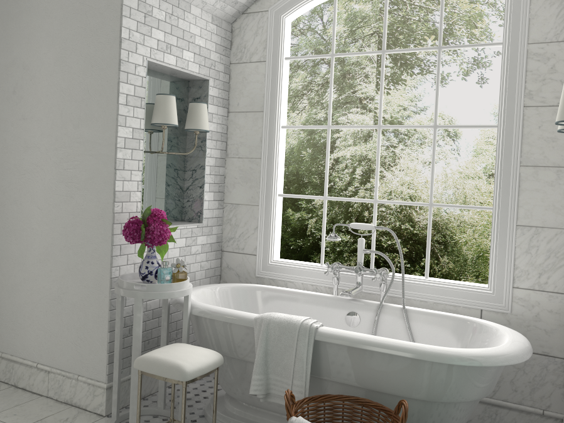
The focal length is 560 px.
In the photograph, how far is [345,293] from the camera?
3.55 m

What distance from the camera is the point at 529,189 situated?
343 cm

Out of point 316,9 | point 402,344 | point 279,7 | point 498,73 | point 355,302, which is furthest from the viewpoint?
point 316,9

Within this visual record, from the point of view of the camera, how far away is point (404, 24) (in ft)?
29.1

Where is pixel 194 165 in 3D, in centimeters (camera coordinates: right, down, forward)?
(-67, -35, 424)

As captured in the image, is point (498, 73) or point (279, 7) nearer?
point (279, 7)

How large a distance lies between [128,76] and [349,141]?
630cm

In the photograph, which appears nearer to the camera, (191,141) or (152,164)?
(152,164)

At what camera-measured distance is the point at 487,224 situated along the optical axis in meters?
8.38

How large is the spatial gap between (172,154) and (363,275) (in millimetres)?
1595

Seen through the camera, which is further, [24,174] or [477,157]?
[477,157]

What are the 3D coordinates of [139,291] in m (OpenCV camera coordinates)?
(-0.79, 0.44, 3.08)

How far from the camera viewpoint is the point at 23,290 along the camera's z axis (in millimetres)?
3795

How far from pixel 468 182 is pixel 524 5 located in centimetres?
532

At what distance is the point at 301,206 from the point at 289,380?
22.8 feet

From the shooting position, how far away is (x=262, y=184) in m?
4.28

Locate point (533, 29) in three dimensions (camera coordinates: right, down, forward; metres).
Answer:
(1.53, -1.11, 3.39)

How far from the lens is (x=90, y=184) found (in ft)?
11.4

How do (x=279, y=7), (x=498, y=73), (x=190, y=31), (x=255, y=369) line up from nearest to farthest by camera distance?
(x=255, y=369), (x=190, y=31), (x=279, y=7), (x=498, y=73)

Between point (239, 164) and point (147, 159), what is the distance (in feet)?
2.58

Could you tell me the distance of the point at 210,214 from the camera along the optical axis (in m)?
4.31

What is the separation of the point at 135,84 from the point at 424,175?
619cm

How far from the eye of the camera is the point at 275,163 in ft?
13.9
